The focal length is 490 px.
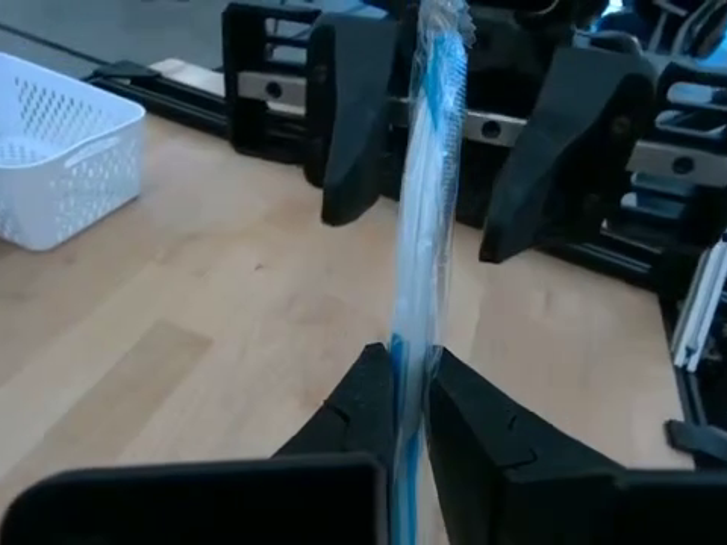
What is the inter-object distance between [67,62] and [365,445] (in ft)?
10.690

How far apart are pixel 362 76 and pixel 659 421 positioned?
395 millimetres

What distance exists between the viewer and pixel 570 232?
0.161m

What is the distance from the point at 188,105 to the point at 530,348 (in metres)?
0.506

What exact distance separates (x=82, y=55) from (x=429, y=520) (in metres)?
3.239

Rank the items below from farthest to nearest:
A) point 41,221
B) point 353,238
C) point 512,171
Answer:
1. point 353,238
2. point 41,221
3. point 512,171

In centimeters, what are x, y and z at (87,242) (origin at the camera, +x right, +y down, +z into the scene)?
(-23.9, -2.5, 42.1)

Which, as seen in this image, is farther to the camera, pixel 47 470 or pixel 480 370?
pixel 480 370

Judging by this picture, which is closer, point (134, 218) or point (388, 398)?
point (388, 398)

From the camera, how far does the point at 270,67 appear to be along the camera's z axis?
0.596 feet

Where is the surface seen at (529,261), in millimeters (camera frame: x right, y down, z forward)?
(181, -12, 535)

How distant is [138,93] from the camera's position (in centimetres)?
62.1

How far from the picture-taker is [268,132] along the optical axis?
19.4 cm

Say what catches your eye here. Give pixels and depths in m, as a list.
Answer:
- wrapped blue toothbrush (423, 197): 0.095 m

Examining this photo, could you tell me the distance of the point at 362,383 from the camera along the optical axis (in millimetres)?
84

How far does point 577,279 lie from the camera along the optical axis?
1.722ft

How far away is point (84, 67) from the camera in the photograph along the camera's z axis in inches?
103.87

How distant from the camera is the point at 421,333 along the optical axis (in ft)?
0.306
